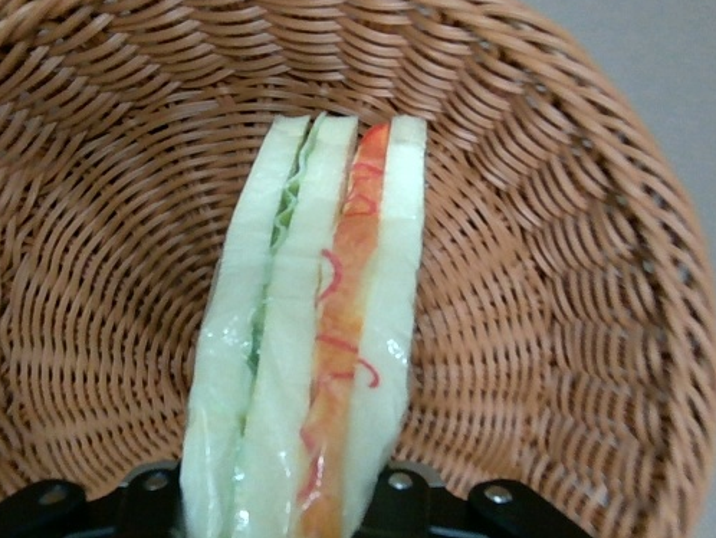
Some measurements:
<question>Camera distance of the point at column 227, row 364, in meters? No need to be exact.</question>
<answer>0.12 meters</answer>
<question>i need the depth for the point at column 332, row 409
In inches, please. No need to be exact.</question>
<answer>5 inches</answer>
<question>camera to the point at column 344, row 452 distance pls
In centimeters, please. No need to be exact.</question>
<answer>12 centimeters</answer>
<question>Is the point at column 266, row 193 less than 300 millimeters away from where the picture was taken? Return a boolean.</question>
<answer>True</answer>
